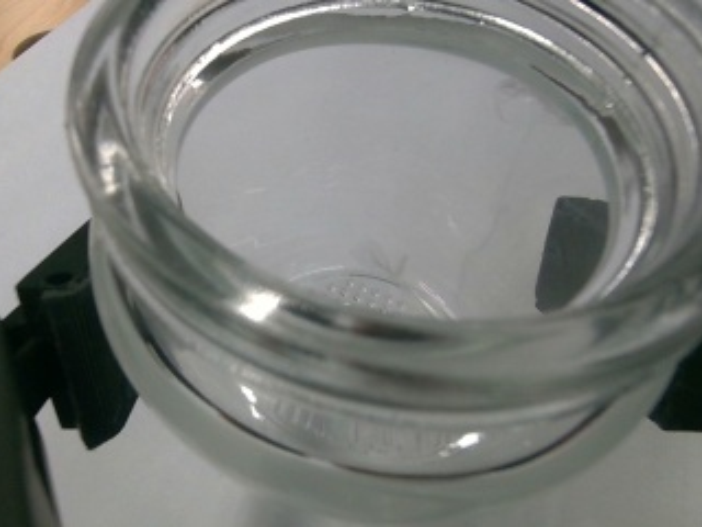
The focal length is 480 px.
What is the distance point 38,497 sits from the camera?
50mm

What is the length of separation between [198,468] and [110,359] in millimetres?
111

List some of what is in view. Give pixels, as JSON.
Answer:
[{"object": "jar", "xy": [417, 253]}]

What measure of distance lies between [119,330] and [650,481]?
0.188 metres

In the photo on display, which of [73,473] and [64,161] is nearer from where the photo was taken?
[73,473]

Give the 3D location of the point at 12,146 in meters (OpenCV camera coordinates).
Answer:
(-0.181, -0.063, 0.246)

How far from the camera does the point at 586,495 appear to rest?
0.170 m

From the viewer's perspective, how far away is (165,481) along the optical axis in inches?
6.55

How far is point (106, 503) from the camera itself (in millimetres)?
162

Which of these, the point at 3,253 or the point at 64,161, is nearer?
the point at 3,253

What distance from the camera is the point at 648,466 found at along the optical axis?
177mm

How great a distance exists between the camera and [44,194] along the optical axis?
231mm

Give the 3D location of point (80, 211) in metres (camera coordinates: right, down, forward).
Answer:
(-0.131, -0.025, 0.225)

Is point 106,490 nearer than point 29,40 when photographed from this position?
Yes

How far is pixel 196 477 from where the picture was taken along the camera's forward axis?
0.550ft

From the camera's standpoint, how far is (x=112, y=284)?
0.253ft

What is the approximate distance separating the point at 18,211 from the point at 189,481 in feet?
0.518

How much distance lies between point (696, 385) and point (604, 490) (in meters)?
0.117
